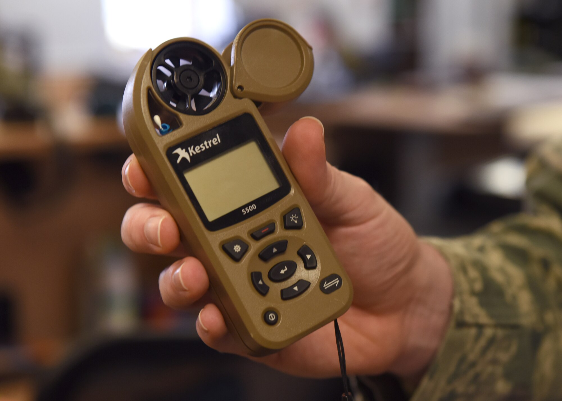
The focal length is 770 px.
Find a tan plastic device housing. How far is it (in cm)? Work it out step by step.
Location: (210, 242)
Edge pixels: (201, 42), (282, 347)
Apparent size = sqrt((282 - 201)^2 + (347 - 42)^2) = 316 px
True size ≈ 12.0 cm
Depth = focal length * true size / apparent size = 770 * 12.0 / 316 = 29.2 cm
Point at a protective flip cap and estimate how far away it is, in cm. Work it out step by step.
Location: (270, 62)
Edge pixels: (223, 54), (313, 66)
Apparent size = sqrt((313 - 223)^2 + (66 - 54)^2) = 91 px
True size ≈ 3.5 cm
Depth = focal length * true size / apparent size = 770 * 3.5 / 91 = 29.6 cm
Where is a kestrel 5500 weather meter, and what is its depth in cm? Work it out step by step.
Location: (237, 178)
Edge pixels: (190, 39), (291, 342)
Apparent size = sqrt((291 - 190)^2 + (342 - 39)^2) = 319 px
True size ≈ 12.4 cm
Depth = focal length * true size / apparent size = 770 * 12.4 / 319 = 29.9 cm
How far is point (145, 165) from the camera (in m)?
0.296
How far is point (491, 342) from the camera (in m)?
0.360
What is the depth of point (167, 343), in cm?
42.0
